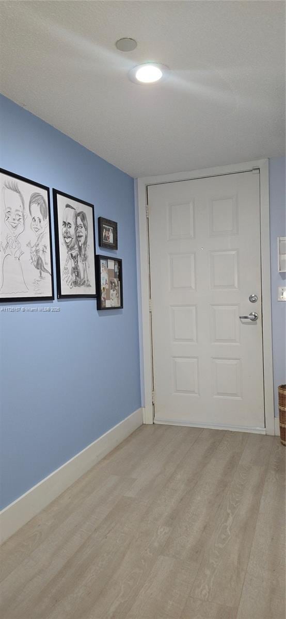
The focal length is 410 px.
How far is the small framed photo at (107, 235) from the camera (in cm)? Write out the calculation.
Opposite edges: (107, 219), (107, 249)
True size: about 23.1 cm
Size in the image = 249 - 219 = 30 px
Distance = focal length * true size / size in the image = 410 * 23.1 / 30 = 315.7 cm
